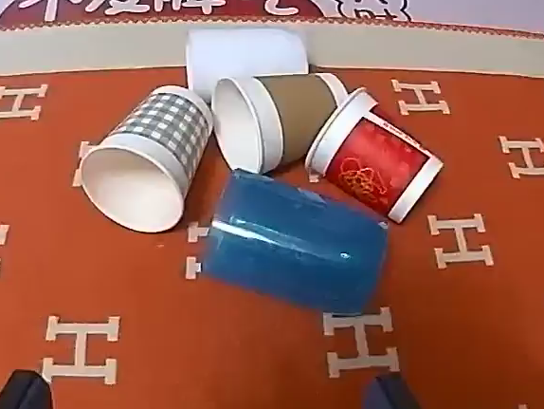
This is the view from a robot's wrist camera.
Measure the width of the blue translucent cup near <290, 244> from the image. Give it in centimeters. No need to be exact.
7 cm
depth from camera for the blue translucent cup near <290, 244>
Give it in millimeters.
339 mm
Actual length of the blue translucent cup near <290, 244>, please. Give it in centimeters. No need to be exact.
10 cm
